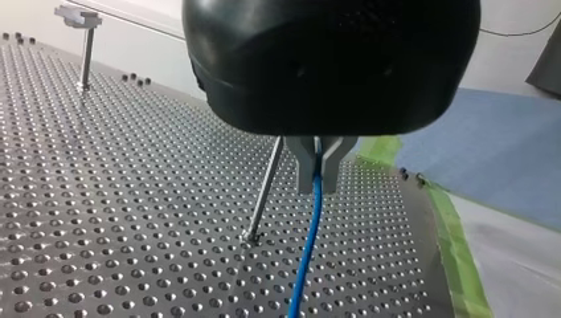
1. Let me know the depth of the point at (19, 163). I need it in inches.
14.8 inches
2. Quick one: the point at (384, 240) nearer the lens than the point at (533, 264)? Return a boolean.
True
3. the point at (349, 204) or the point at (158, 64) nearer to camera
The point at (349, 204)
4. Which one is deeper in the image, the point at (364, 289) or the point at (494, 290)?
The point at (494, 290)
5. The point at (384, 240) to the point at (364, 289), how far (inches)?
4.3 inches
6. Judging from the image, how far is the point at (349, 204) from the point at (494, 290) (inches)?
7.3 inches
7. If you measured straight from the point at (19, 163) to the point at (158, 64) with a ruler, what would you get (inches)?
36.3 inches
